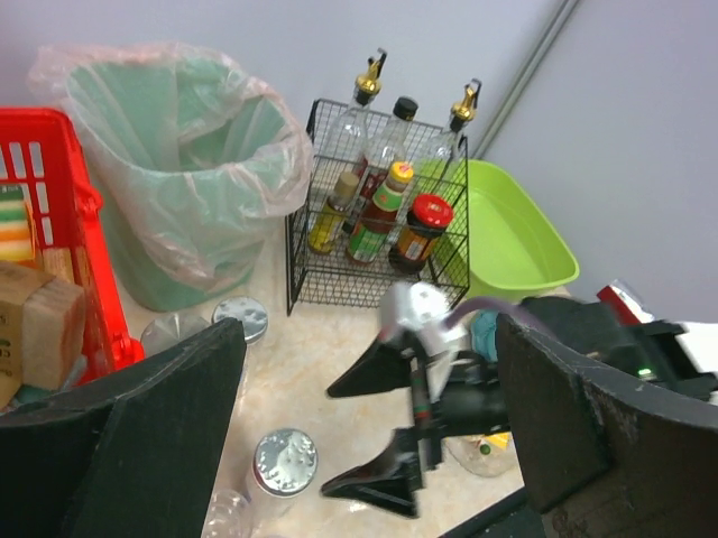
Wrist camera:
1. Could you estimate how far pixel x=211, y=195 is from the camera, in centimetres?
~43.5 centimetres
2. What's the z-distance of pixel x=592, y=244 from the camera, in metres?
~0.940 metres
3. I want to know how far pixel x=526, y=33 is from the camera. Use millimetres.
~932 millimetres
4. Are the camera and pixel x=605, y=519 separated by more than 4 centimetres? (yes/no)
yes
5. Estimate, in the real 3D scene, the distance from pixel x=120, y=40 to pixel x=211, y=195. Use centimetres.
~37.0 centimetres
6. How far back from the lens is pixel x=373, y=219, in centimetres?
~65.8 centimetres
